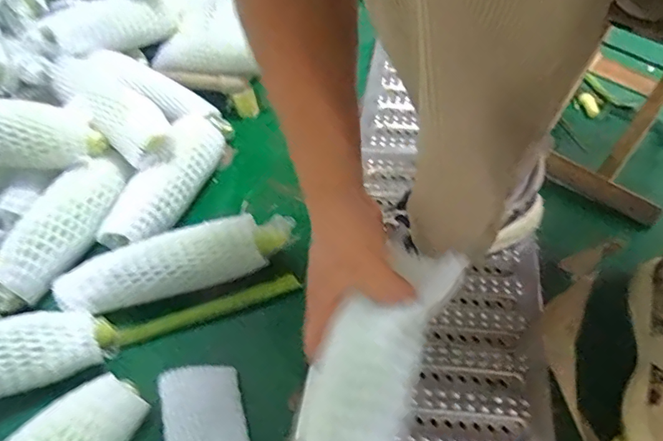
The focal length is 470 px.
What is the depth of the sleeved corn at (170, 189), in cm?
59.4
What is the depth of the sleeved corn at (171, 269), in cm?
51.7
